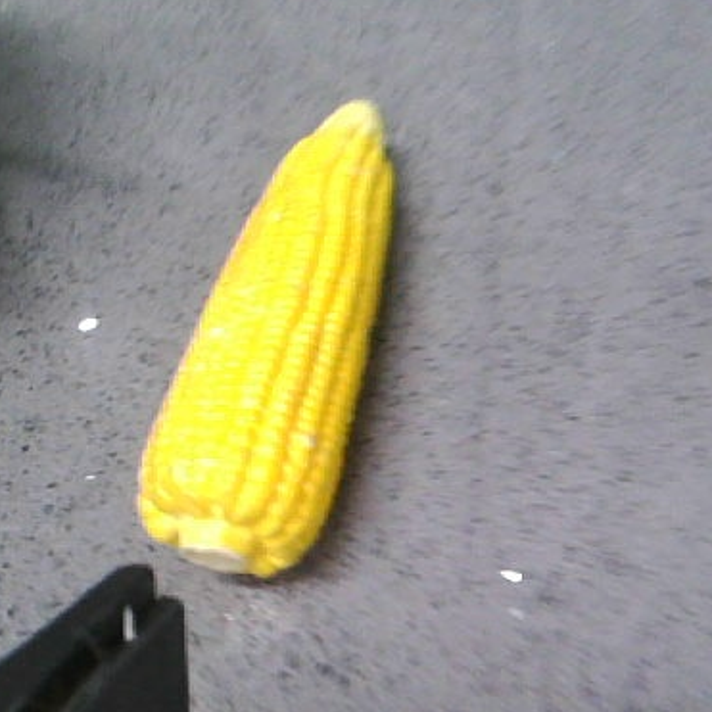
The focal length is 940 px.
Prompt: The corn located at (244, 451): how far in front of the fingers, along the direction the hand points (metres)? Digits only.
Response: 0.118

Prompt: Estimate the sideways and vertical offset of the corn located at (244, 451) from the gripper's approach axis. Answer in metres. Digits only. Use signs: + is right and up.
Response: -0.052, -0.033

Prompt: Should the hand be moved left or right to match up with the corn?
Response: left

